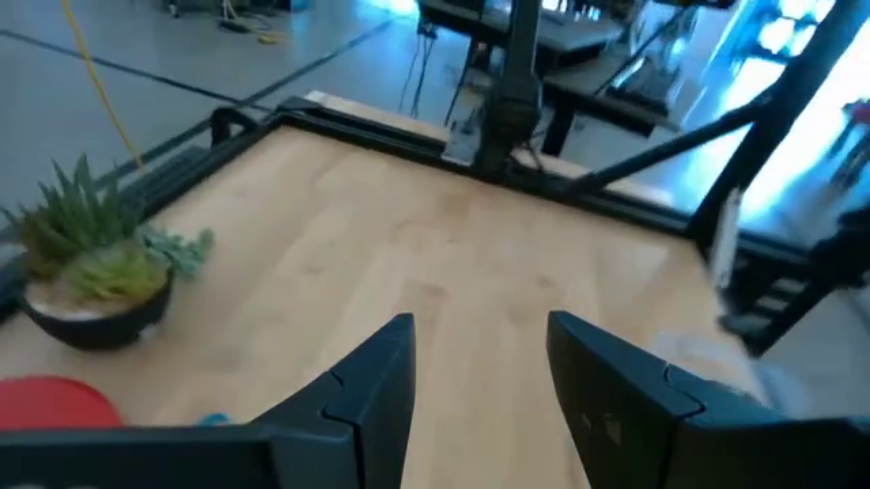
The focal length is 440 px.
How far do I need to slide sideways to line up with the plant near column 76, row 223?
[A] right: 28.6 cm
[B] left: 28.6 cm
[B] left: 28.6 cm
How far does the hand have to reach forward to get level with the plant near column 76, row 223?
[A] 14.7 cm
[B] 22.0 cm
[B] 22.0 cm
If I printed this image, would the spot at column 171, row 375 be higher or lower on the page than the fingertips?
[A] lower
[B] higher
[A] lower
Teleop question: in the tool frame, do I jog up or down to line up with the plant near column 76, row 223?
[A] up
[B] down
[B] down
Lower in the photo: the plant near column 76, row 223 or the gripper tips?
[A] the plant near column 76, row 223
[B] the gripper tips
[B] the gripper tips
